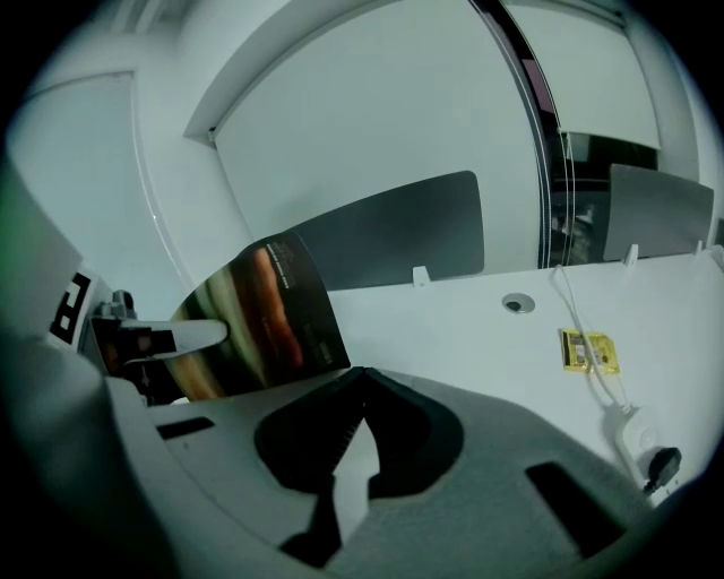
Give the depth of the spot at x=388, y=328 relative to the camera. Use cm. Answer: About 35.1 cm from the camera.
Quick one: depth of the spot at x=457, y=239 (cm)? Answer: I'd estimate 34.3 cm.
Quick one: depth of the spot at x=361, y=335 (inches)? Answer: Roughly 14.3 in from the viewpoint.
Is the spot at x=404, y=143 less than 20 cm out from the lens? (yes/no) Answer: no
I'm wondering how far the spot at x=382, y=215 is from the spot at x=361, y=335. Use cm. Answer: I'd say 27.7 cm.
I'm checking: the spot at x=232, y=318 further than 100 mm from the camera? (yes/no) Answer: yes
